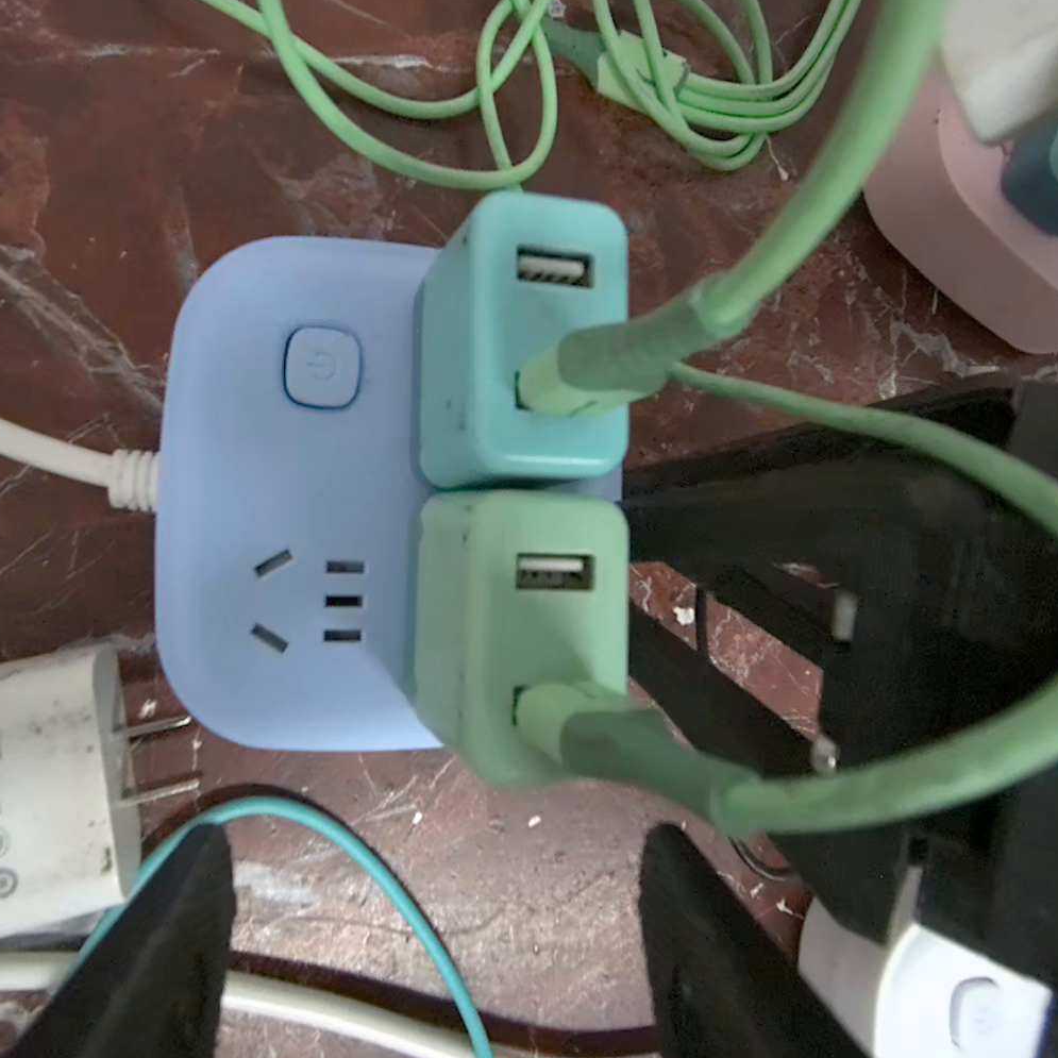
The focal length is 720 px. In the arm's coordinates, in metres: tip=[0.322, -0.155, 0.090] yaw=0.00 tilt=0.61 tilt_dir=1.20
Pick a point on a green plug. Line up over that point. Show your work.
Green plug: at (509, 631)
Going straight down, the gripper lands at: (366, 756)
Error right in the image ≈ 0.013 m
Error up in the image ≈ 0.028 m
Image right, in the arm's axes = (cos(yaw), sin(yaw)) = (cos(0.00), sin(0.00)) = (1.000, 0.000)
Image up, in the arm's axes = (-sin(yaw), cos(yaw)) = (0.000, 1.000)
Move = error right · image right + error up · image up = 0.013 · (1.000, 0.000) + 0.028 · (0.000, 1.000) = (0.013, 0.028) m
Goal = tip + move = (0.322, -0.155) + (0.013, 0.028) = (0.335, -0.127) m
Length of the move = √(0.013² + 0.028²) = 0.031 m
Lined up to begin with (within 0.02 m)? 0.031 ≥ 0.02, so no
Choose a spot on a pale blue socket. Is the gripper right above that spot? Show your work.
Pale blue socket: at (284, 508)
Going straight down, the gripper lands at: (366, 756)
Error right in the image ≈ -0.017 m
Error up in the image ≈ 0.046 m
Image right, in the arm's axes = (cos(yaw), sin(yaw)) = (cos(0.00), sin(0.00)) = (1.000, 0.000)
Image up, in the arm's axes = (-sin(yaw), cos(yaw)) = (0.000, 1.000)
Move = error right · image right + error up · image up = -0.017 · (1.000, 0.000) + 0.046 · (0.000, 1.000) = (-0.017, 0.046) m
Goal = tip + move = (0.322, -0.155) + (-0.017, 0.046) = (0.305, -0.109) m
Length of the move = √((-0.017)² + 0.046²) = 0.049 m
Lined up (within 0.02 m)? 0.049 ≥ 0.02, so no
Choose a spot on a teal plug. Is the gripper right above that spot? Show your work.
Teal plug: at (515, 343)
Going straight down, the gripper lands at: (366, 756)
Error right in the image ≈ 0.014 m
Error up in the image ≈ 0.067 m
Image right, in the arm's axes = (cos(yaw), sin(yaw)) = (cos(0.00), sin(0.00)) = (1.000, 0.000)
Image up, in the arm's axes = (-sin(yaw), cos(yaw)) = (0.000, 1.000)
Move = error right · image right + error up · image up = 0.014 · (1.000, 0.000) + 0.067 · (0.000, 1.000) = (0.014, 0.067) m
Goal = tip + move = (0.322, -0.155) + (0.014, 0.067) = (0.336, -0.088) m
Length of the move = √(0.014² + 0.067²) = 0.068 m
Lined up (within 0.02 m)? 0.068 ≥ 0.02, so no
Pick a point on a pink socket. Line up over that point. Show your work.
Pink socket: at (991, 246)
Going straight down, the gripper lands at: (366, 756)
Error right in the image ≈ 0.171 m
Error up in the image ≈ 0.114 m
Image right, in the arm's axes = (cos(yaw), sin(yaw)) = (cos(0.00), sin(0.00)) = (1.000, 0.000)
Image up, in the arm's axes = (-sin(yaw), cos(yaw)) = (0.000, 1.000)
Move = error right · image right + error up · image up = 0.171 · (1.000, 0.000) + 0.114 · (0.000, 1.000) = (0.171, 0.114) m
Goal = tip + move = (0.322, -0.155) + (0.171, 0.114) = (0.493, -0.041) m
Length of the move = √(0.171² + 0.114²) = 0.206 m
Lined up to begin with (within 0.02 m)? 0.206 ≥ 0.02, so no
